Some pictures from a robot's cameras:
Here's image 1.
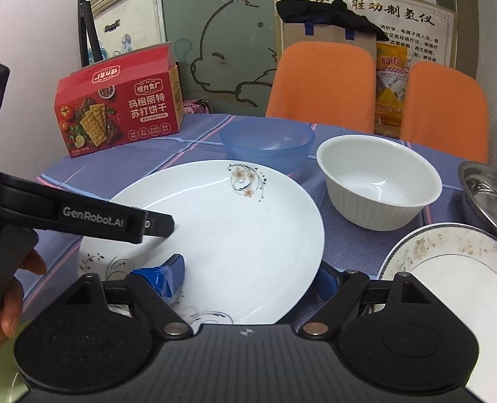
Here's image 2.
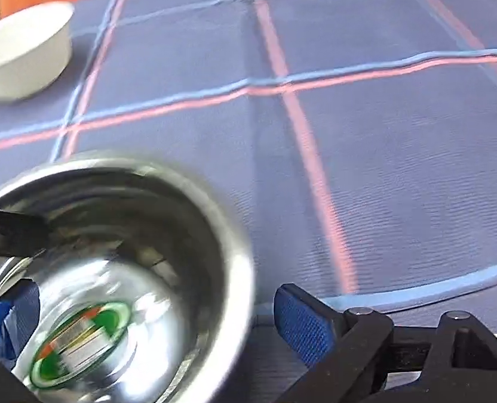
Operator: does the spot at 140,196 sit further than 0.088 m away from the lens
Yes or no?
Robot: Yes
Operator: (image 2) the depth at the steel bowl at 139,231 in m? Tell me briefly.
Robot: Around 0.166 m.
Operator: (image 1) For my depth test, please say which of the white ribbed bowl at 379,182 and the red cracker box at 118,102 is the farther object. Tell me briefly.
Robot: The red cracker box is the farther one.
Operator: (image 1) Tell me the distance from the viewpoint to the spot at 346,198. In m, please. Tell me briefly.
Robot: Approximately 0.165 m.
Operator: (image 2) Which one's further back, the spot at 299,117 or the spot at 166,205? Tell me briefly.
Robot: The spot at 299,117, by depth.
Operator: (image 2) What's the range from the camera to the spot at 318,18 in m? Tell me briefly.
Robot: 0.355 m, roughly.
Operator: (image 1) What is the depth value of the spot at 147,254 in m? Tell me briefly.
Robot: 0.173 m.
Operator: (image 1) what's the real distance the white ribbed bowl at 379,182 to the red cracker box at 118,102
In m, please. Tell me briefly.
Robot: approx 0.394 m
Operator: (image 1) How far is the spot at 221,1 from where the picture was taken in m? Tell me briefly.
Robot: I'd estimate 1.033 m.
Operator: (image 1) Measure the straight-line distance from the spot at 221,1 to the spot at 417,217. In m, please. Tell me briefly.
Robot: It's about 1.506 m.
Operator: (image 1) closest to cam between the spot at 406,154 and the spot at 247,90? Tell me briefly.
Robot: It looks like the spot at 406,154 is nearer.
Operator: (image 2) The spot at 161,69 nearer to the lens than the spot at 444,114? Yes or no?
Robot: No
